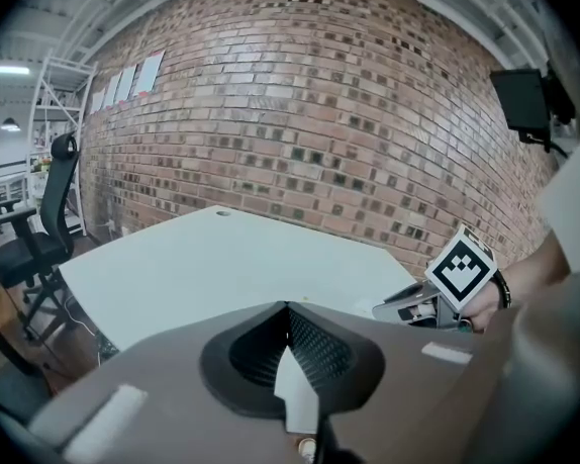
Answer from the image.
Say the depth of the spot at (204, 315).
Looks like 17.0 cm.
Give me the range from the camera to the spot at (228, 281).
Maybe 24.5 cm.
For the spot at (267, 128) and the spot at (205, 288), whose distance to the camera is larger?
Looks like the spot at (267, 128).
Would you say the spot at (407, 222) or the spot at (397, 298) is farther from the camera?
The spot at (407, 222) is farther.
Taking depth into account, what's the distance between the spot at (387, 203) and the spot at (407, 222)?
My estimate is 14.4 cm.
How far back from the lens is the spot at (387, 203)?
Maybe 58.3 cm.
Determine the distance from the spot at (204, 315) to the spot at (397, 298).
roughly 30.6 cm
